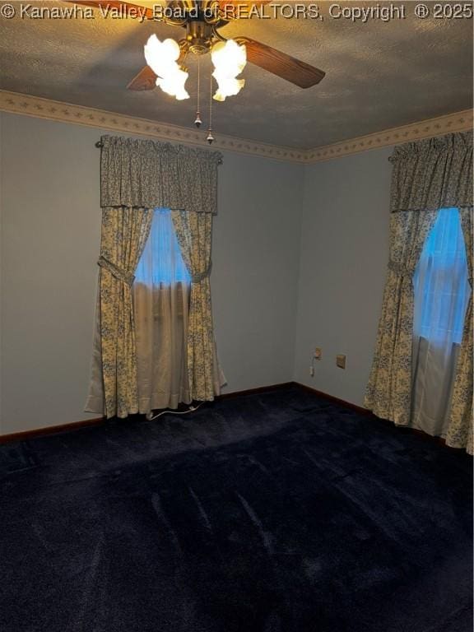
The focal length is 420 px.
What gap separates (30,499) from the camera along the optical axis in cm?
251

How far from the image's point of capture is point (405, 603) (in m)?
1.86

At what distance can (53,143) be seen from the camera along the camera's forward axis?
124 inches

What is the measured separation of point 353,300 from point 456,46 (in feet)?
7.53

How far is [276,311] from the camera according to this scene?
4.48 m

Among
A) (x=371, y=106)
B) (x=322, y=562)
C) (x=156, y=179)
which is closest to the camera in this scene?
(x=322, y=562)

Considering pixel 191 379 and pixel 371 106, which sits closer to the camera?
pixel 371 106

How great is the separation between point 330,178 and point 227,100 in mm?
1637

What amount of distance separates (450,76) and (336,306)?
7.26ft

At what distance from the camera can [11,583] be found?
190cm

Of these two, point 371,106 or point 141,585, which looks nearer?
point 141,585

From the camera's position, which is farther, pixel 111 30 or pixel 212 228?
pixel 212 228

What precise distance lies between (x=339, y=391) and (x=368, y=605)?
2.44 m

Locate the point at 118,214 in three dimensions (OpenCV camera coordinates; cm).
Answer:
(-96, -82, 340)

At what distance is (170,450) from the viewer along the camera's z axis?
10.4 ft

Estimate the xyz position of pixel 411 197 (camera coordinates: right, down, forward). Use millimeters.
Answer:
(1384, -941, 3336)

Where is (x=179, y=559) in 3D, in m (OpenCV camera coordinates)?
(-0.28, 1.20, 2.07)

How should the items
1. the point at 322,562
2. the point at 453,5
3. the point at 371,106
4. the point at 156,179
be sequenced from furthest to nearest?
the point at 156,179, the point at 371,106, the point at 322,562, the point at 453,5

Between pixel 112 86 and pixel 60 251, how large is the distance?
4.13 feet

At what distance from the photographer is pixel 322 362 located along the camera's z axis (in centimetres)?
438

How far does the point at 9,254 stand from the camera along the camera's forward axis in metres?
3.09

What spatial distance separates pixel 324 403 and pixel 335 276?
4.19 ft

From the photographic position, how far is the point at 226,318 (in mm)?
4137
